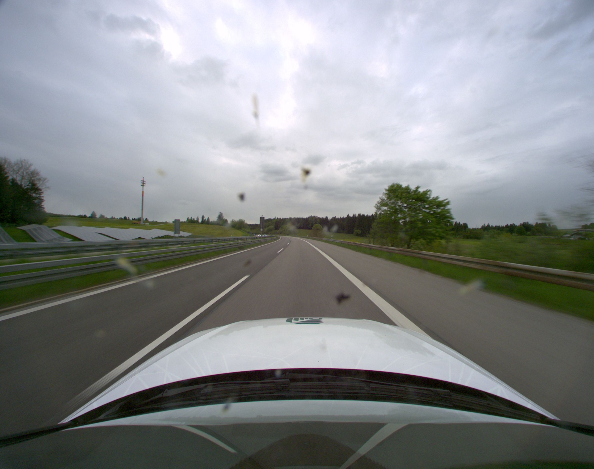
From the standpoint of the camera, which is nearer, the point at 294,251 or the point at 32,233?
the point at 294,251

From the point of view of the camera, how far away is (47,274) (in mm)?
6052

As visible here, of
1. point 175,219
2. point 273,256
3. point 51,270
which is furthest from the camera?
point 175,219

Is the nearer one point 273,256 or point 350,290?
point 350,290

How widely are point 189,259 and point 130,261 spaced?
13.0ft

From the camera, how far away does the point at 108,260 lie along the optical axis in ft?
28.7

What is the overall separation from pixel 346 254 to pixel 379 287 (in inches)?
428

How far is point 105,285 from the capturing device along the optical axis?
721 centimetres

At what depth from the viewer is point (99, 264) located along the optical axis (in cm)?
754

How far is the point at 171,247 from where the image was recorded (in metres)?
14.7

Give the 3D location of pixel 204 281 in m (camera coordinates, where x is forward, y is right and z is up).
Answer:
(7.56, -3.28, -1.64)

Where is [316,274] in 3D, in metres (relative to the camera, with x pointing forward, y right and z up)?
(8.40, 0.56, -1.54)

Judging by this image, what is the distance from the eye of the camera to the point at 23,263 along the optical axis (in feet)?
22.6

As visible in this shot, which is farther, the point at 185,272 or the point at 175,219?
the point at 175,219

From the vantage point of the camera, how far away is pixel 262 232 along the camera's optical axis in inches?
1966

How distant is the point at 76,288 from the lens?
639cm

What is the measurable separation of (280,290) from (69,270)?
630cm

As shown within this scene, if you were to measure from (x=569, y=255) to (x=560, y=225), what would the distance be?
1927 mm

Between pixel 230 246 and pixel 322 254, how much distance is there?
974cm

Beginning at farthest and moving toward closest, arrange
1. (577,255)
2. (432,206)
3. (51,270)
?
(432,206) > (577,255) > (51,270)

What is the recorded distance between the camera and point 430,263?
906 cm

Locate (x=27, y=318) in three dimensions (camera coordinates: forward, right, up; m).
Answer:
(4.36, -5.37, -1.66)

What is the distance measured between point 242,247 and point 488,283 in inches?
908
